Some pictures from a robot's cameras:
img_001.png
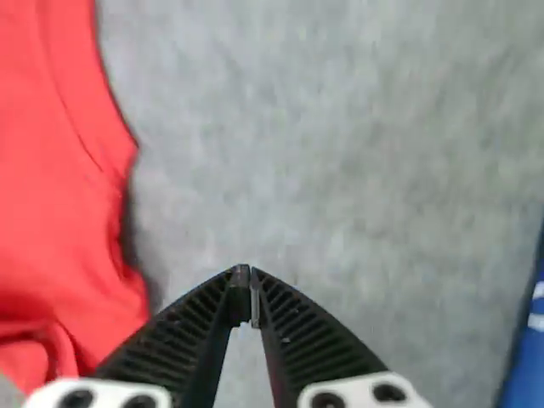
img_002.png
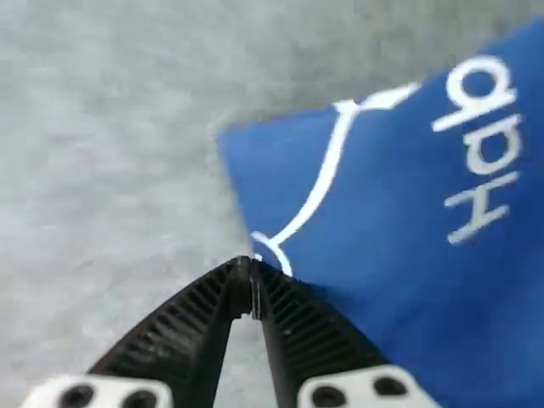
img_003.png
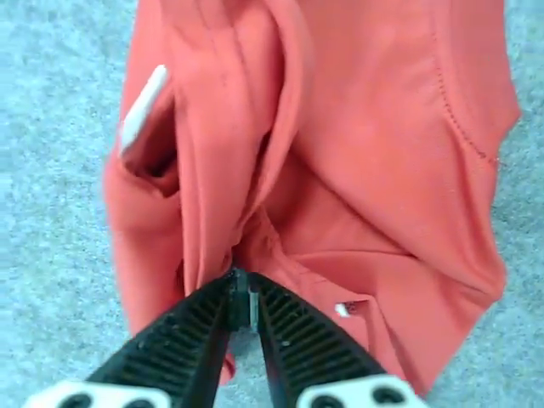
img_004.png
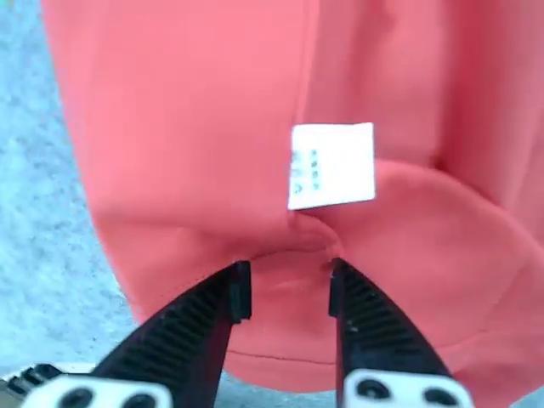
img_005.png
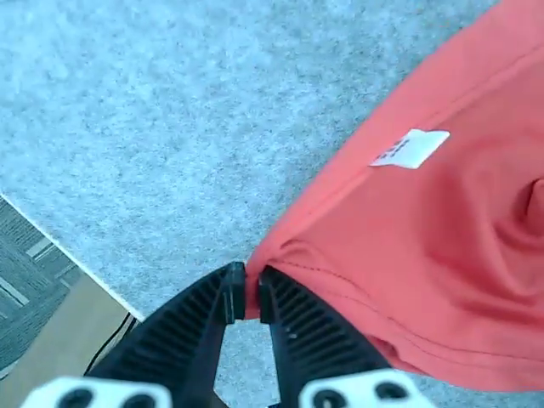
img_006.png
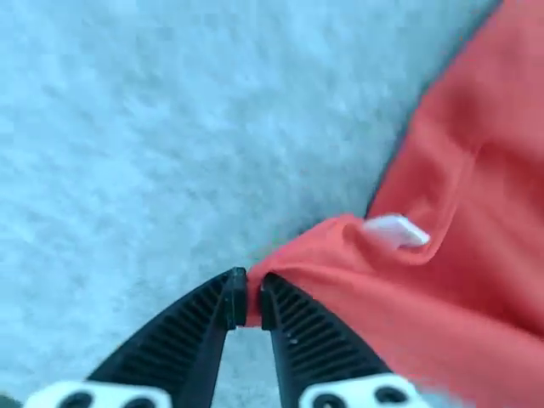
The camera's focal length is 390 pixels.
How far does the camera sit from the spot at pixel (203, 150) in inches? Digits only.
5.6
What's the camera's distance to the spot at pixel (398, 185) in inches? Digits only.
5.6
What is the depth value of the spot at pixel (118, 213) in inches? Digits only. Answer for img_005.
7.6
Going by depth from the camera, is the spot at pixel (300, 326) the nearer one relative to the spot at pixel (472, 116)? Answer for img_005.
yes
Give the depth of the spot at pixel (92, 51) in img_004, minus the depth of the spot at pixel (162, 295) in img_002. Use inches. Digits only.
-1.0
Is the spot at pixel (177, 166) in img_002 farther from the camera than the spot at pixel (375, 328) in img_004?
yes
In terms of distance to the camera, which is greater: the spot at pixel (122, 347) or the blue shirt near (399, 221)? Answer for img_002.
blue shirt near (399, 221)
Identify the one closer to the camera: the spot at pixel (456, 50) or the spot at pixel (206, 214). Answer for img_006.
spot at pixel (456, 50)
